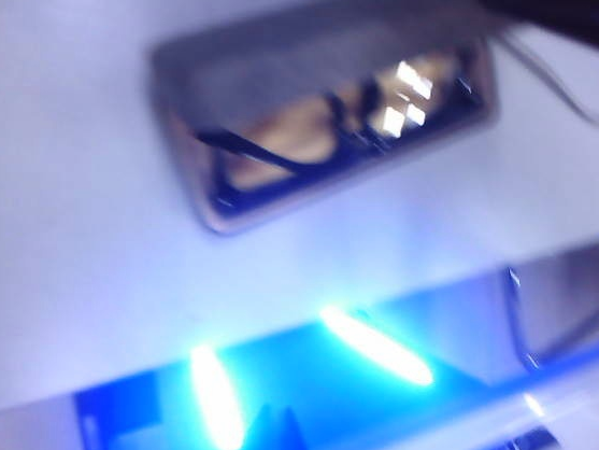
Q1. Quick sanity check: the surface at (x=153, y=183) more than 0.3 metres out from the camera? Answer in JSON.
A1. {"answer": false}

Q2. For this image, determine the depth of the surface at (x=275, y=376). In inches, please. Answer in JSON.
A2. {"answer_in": 9.8}

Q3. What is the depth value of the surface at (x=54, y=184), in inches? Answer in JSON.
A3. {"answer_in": 7.6}

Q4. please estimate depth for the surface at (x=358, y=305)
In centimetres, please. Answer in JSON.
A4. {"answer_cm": 25.9}

